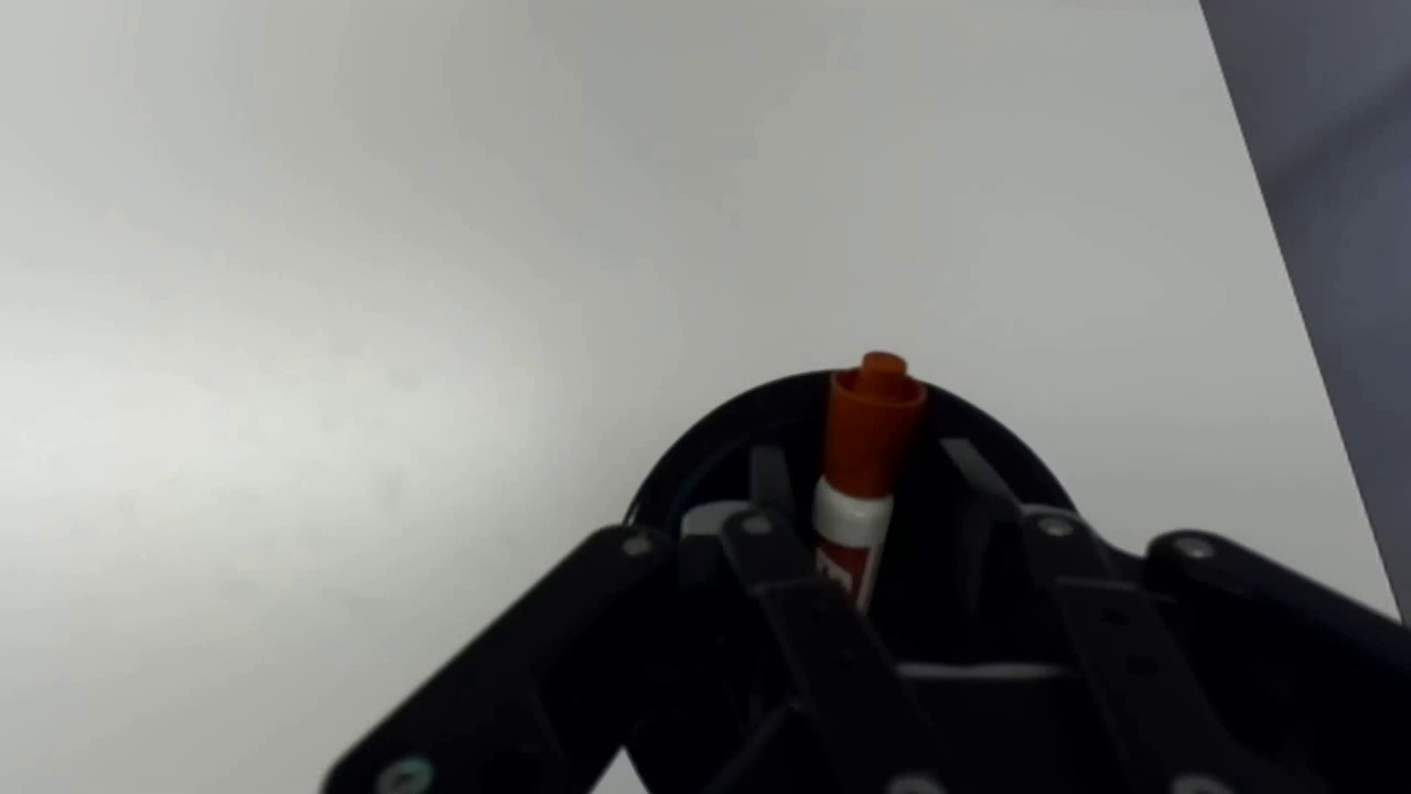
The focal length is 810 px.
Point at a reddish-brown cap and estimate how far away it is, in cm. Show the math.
Position in the image: (874, 393)
Edge pixels: (867, 497), (882, 351)
Apparent size = sqrt((882 - 867)^2 + (497 - 351)^2) = 147 px
Real size: about 2.9 cm
Distance = focal length * real size / apparent size = 810 * 2.9 / 147 = 16.0 cm
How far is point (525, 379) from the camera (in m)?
0.259
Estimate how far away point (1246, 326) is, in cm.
30.2
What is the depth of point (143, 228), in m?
0.259
